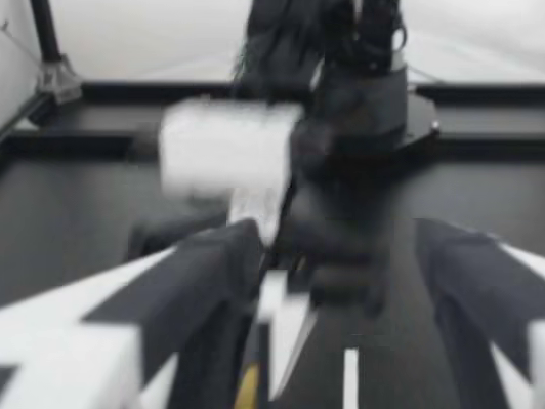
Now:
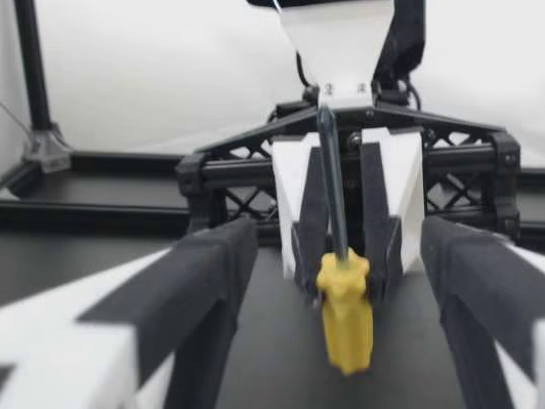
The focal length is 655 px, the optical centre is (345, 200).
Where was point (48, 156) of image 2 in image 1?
[60, 86]
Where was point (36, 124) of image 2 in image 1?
[46, 56]
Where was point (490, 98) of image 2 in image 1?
[481, 16]
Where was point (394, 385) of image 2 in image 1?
[392, 281]
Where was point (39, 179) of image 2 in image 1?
[54, 109]
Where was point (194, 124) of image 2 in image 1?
[196, 51]
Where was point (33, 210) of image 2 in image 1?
[53, 138]
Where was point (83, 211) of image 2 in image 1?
[100, 138]
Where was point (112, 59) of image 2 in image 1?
out of view
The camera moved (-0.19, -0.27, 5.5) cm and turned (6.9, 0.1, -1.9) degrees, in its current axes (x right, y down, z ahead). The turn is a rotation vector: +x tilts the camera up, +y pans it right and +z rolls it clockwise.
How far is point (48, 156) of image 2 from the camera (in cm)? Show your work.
Same point in image 1: (60, 86)
Lens distortion: small
Corrected for the turn = (60, 86) rotated by (-6.9, -0.1, 1.9) degrees = (65, 157)
Disparity in x = 65 - 48 = 17 px
Pixels from centre = 65 - 345 = -280 px
Depth = (focal length * move right - pixels from centre * move ahead) / disparity = (655 * (-0.19) - (-280) * 5.5) / 17 = (-124.45 - (-1540)) / 17 = 1415.55 / 17 = 83.3 cm
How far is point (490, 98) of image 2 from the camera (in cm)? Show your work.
Same point in image 1: (481, 16)
Lens distortion: small
Corrected for the turn = (481, 16) rotated by (-6.9, -0.1, 1.9) degrees = (481, 103)
Disparity in x = 481 - 490 = -9 px, too small to triangulate
Estimated depth ≈ 93.2 cm
